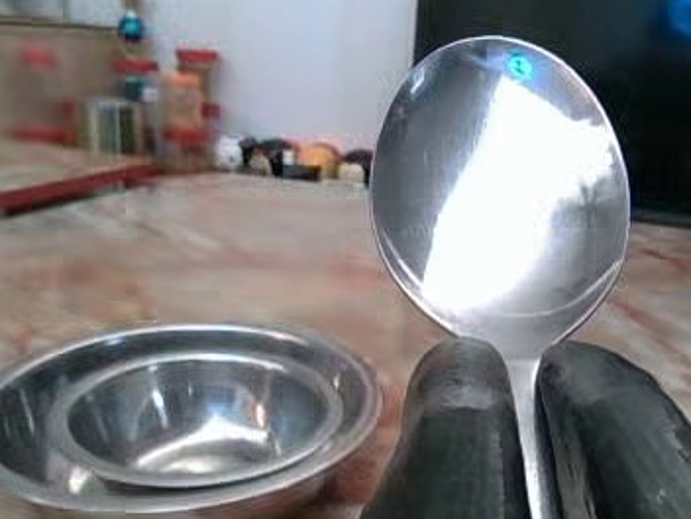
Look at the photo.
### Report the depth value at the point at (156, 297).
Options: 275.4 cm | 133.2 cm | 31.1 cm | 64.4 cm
64.4 cm

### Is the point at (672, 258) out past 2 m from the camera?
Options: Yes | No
No

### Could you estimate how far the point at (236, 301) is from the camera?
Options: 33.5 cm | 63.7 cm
63.7 cm

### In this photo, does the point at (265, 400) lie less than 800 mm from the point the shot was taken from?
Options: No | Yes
Yes

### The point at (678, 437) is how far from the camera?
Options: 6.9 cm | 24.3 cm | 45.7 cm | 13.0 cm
6.9 cm

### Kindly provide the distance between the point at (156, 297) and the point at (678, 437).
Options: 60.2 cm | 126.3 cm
60.2 cm

